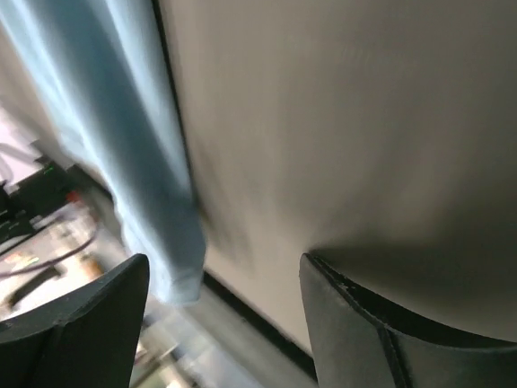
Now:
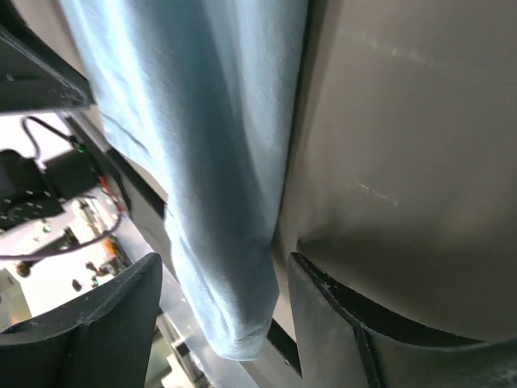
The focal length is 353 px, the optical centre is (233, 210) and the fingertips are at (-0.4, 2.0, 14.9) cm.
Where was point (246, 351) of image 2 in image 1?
[184, 294]
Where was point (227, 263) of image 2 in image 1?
[158, 223]
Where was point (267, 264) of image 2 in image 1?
[192, 217]
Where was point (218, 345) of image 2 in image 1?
[165, 292]
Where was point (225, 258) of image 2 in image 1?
[157, 220]
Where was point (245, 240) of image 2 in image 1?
[170, 201]
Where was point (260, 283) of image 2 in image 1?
[188, 233]
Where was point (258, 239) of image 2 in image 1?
[179, 199]
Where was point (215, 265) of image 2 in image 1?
[151, 228]
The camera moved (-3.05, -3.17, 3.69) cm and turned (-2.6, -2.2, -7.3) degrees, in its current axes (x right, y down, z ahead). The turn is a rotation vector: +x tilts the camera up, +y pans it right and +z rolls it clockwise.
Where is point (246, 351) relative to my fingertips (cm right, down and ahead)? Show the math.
In image 1: (184, 294)
Lens distortion: small
With the camera's turn undone = (184, 294) rotated by (2.6, 2.2, 7.3) degrees = (189, 271)
Parallax in y = 271 - 351 = -80 px
Pixels from centre = 271 - 210 = 61 px
Depth = (focal length · move down - pixels from centre · move ahead) / parallax = (353 · (-3.17) - 61 · 3.69) / (-80) = (-1119.01 - 225.09) / (-80) = -1344.1 / (-80) = 16.8 cm
Right of the camera = (x - centre x) · depth / focal length = (246 - 233) · 16.8 / 353 = 0.6 cm
Down from the camera = (y - centre y) · depth / focal length = (351 - 210) · 16.8 / 353 = 6.7 cm
Offset = (right, down, depth) - fingertips = (0.6, 6.7, 16.8) - (-0.4, 2.0, 14.9) = (1.0, 4.7, 1.9) cm
Between the fingers? no
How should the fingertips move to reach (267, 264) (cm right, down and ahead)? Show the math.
In image 1: (192, 217)
Lens distortion: small
With the camera's turn undone = (192, 217) rotated by (2.6, 2.2, 7.3) degrees = (206, 197)
Parallax in y = 197 - 264 = -67 px
Pixels from centre = 197 - 210 = -13 px
Depth = (focal length · move down - pixels from centre · move ahead) / parallax = (353 · (-3.17) - (-13) · 3.69) / (-67) = (-1119.01 - (-47.97)) / (-67) = -1071.04 / (-67) = 16.0 cm
Right of the camera = (x - centre x) · depth / focal length = (267 - 233) · 16.0 / 353 = 1.5 cm
Down from the camera = (y - centre y) · depth / focal length = (264 - 210) · 16.0 / 353 = 2.4 cm
Offset = (right, down, depth) - fingertips = (1.5, 2.4, 16.0) - (-0.4, 2.0, 14.9) = (1.9, 0.4, 1.1) cm
Between the fingers? maybe
